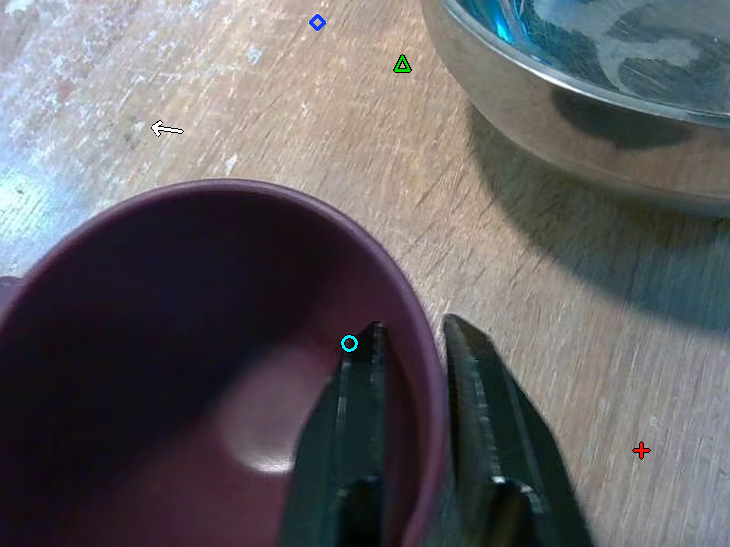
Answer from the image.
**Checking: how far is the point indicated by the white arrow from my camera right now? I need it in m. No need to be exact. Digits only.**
0.21

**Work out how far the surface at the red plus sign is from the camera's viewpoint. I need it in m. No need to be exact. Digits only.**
0.12

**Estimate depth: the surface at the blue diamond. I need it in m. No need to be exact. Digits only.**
0.22

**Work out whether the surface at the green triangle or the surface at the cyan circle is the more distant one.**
surface at the green triangle

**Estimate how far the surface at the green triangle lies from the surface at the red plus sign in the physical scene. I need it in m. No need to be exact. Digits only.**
0.16

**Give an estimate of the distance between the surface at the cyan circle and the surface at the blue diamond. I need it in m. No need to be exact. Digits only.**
0.19

